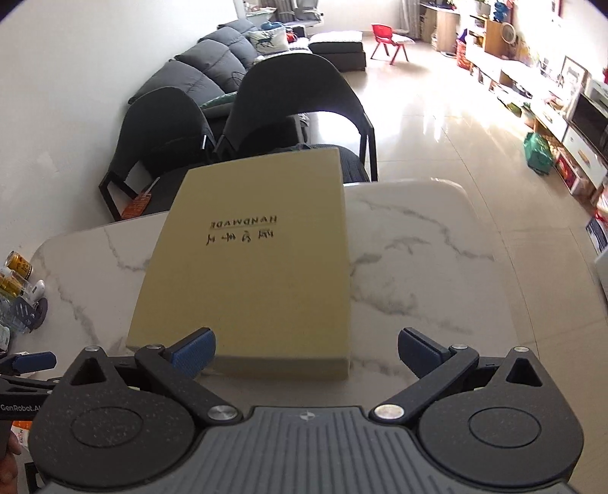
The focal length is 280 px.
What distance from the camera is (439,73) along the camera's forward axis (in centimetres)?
236.8

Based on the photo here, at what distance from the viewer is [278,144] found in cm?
110.5

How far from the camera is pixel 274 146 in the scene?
3.627ft

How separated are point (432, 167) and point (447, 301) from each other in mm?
1455

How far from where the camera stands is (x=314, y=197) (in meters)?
0.326

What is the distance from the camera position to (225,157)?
0.869 m

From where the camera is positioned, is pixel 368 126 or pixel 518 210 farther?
pixel 518 210

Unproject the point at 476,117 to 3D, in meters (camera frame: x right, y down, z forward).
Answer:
(1.404, -1.202, 1.819)

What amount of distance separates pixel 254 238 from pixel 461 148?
1867mm

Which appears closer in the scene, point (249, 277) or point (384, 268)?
point (249, 277)

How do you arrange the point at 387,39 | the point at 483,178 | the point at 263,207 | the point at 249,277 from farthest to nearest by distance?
the point at 387,39
the point at 483,178
the point at 263,207
the point at 249,277

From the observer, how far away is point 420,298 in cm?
36.3

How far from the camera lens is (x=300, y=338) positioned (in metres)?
0.240

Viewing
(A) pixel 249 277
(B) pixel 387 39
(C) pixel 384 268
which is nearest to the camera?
(A) pixel 249 277

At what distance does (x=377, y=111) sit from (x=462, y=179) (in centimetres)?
93.5

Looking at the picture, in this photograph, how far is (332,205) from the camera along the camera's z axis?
1.033ft

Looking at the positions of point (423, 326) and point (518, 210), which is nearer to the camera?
point (423, 326)

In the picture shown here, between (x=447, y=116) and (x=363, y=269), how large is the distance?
6.995 ft

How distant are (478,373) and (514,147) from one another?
2.311 meters

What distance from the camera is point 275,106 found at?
91.3 centimetres

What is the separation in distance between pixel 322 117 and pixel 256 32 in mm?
1378

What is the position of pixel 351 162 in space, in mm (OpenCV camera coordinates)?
(164, -369, 984)

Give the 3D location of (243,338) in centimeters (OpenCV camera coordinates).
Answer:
(-5.8, 6.8, 24.8)
